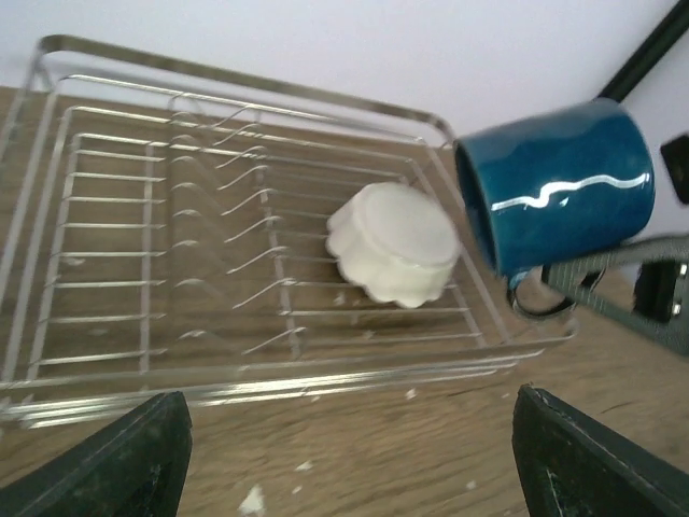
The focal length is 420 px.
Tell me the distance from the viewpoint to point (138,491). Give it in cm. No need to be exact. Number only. 8
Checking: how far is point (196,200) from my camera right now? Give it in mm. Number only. 432
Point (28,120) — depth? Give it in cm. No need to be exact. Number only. 42
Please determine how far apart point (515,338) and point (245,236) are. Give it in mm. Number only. 315
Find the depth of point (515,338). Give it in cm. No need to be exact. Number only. 47
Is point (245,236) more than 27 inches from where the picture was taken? no
